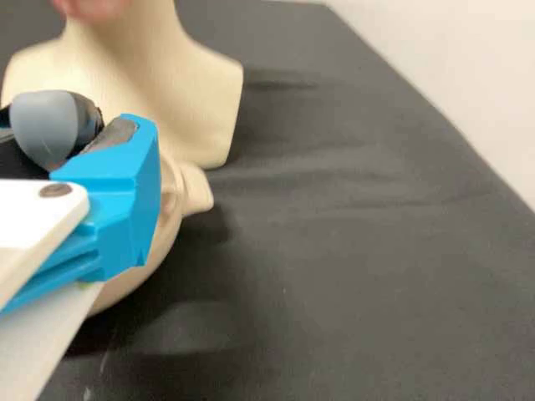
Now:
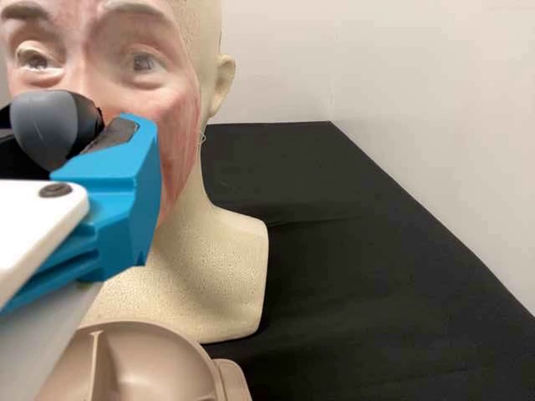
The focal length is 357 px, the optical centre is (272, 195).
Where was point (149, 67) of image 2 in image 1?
out of view
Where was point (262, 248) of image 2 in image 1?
[234, 83]
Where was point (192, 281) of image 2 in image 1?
[158, 102]
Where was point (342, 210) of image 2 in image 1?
[324, 78]
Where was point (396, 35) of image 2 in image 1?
out of view
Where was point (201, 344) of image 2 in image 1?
hidden
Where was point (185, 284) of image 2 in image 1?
[150, 104]
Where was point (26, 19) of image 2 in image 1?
out of view
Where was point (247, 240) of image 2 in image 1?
[218, 71]
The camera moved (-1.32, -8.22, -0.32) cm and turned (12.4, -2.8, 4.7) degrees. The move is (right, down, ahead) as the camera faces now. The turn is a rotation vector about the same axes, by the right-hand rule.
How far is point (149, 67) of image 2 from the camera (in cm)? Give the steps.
In image 1: out of view, so can't triangulate
Depth ≈ 20.8 cm
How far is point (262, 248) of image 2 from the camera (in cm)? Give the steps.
In image 1: (234, 83)
Lens distortion: small
Without the rotation = (234, 83) rotated by (-12.4, 2.8, -4.7) degrees = (247, 166)
Parallax in y = 166 - 248 = -82 px
Pixels from centre = 166 - 195 = -29 px
Depth = (focal length · move down - pixels from centre · move ahead) / parallax = (357 · (-8.22) - (-29) · (-0.32)) / (-82) = (-2934.54 - 9.28) / (-82) = -2943.82 / (-82) = 35.9 cm
